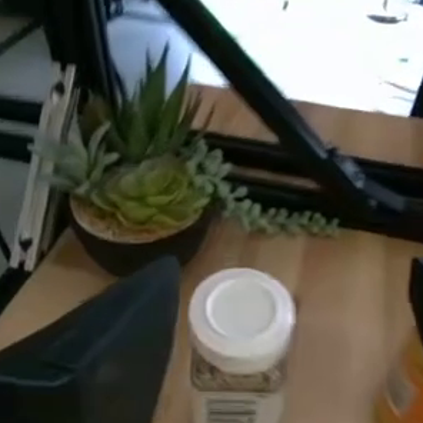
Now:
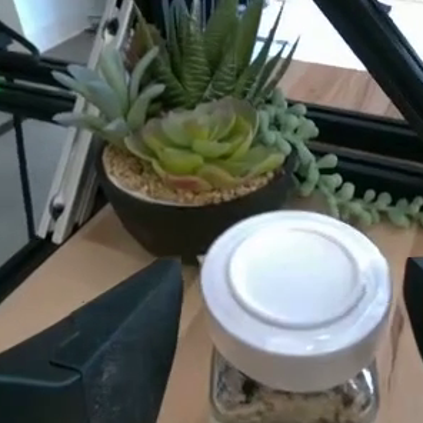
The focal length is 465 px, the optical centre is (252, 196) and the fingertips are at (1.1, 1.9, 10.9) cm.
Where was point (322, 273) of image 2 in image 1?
[252, 306]
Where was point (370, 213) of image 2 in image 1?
[273, 226]
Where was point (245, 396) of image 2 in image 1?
[210, 375]
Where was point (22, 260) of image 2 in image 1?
[3, 285]
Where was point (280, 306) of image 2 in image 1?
[232, 328]
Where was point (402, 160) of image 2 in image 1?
[293, 179]
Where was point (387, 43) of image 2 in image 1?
[278, 112]
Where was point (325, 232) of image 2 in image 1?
[256, 282]
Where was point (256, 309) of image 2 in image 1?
[220, 331]
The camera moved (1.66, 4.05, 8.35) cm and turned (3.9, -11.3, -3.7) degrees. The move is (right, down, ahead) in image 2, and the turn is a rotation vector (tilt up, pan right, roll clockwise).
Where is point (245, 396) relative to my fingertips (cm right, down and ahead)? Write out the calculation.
Same point in image 1: (210, 375)
Lens distortion: small
With the camera's turn undone = (210, 375) rotated by (-3.9, 11.3, 3.7) degrees = (289, 412)
Shift in x = 289 − 245 = 44 px
Pixels from centre = 289 − 252 = 37 px
Depth = (focal length × move right − pixels from centre × move ahead) ÷ shift = (465 × 1.66 − 37 × 8.35) ÷ 44 = (771.9 − 308.95) ÷ 44 = 462.95 ÷ 44 = 10.5 cm
Right of the camera = (x − centre x) × depth ÷ focal length = (245 − 252) × 10.5 ÷ 465 = -0.2 cm
Down from the camera = (y − centre y) × depth ÷ focal length = (396 − 196) × 10.5 ÷ 465 = 4.5 cm
Offset = (right, down, depth) − fingertips = (-0.2, 4.5, 10.5) − (1.1, 1.9, 10.9) = (-1.3, 2.6, -0.4) cm
If I closed now, would that point be between the fingertips? no
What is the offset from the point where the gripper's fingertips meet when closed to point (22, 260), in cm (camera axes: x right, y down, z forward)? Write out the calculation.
Same point in image 1: (3, 285)
Lens distortion: small
With the camera's turn undone = (3, 285) rotated by (-3.9, 11.3, 3.7) degrees = (103, 297)
Shift in x = 103 − 22 = 81 px
Pixels from centre = 103 − 252 = -149 px
Depth = (focal length × move right − pixels from centre × move ahead) ÷ shift = (465 × 1.66 − (-149) × 8.35) ÷ 81 = (771.9 − (-1244.15)) ÷ 81 = 2016.05 ÷ 81 = 24.9 cm
Right of the camera = (x − centre x) × depth ÷ focal length = (22 − 252) × 24.9 ÷ 465 = -12.3 cm
Down from the camera = (y − centre y) × depth ÷ focal length = (260 − 196) × 24.9 ÷ 465 = 3.4 cm
Offset = (right, down, depth) − fingertips = (-12.3, 3.4, 24.9) − (1.1, 1.9, 10.9) = (-13.4, 1.5, 14.0) cm
If I closed now, would that point be between the fingertips? no
